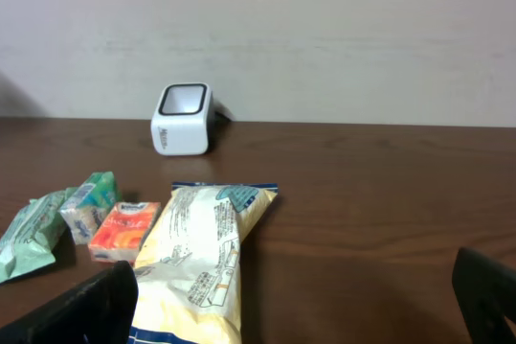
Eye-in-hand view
If crop_x is updated from the orange packet seen at (129, 222)'s center x to the green packet seen at (20, 254)'s center x, does the crop move toward the left or right?
Options: left | right
Answer: left
For a narrow frame that holds only half the photo, right or left, which half should go in so the green packet seen at (20, 254) is included?
Options: left | right
Answer: left
